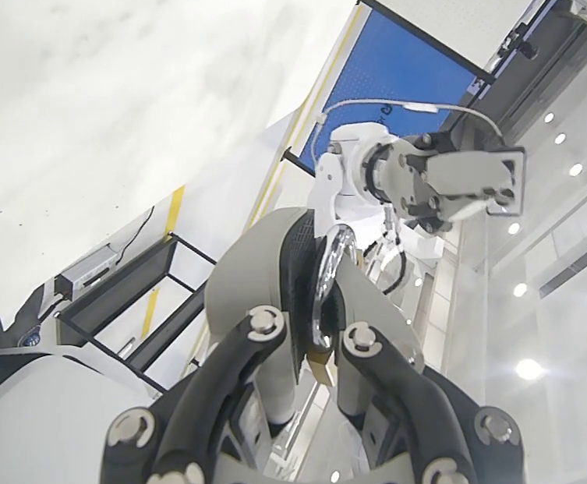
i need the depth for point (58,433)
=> About 43.3 cm from the camera.
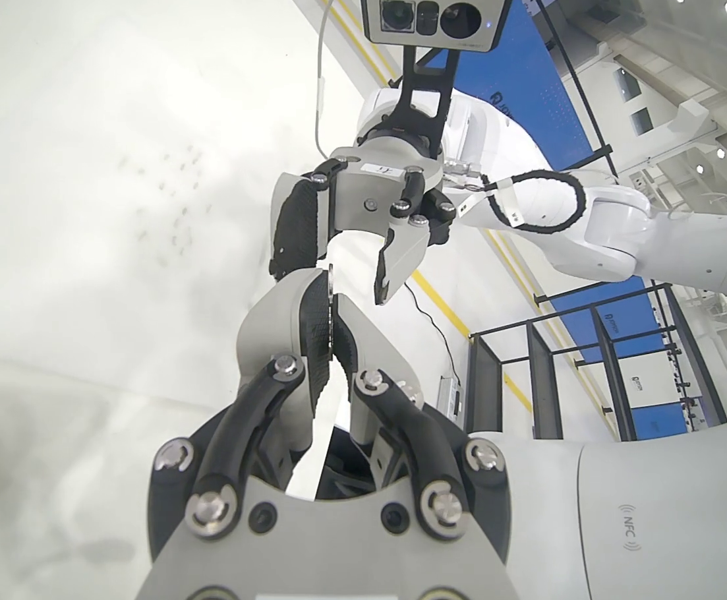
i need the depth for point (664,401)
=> About 428.7 cm from the camera.
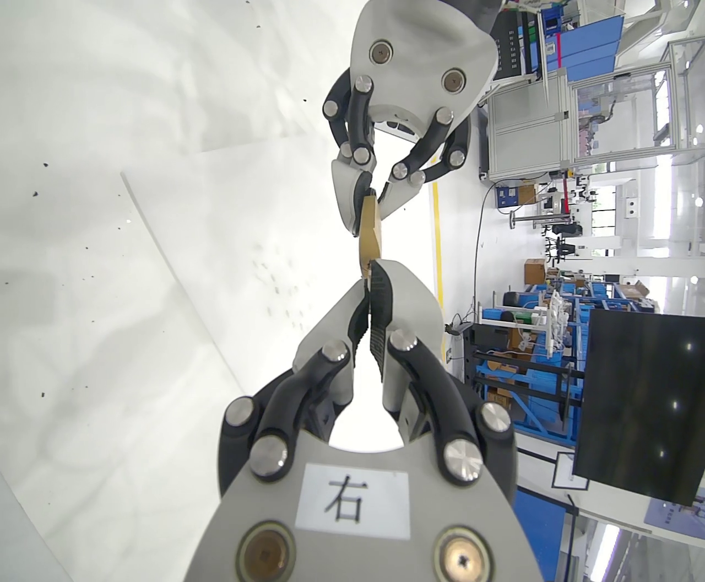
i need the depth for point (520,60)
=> About 234.6 cm from the camera.
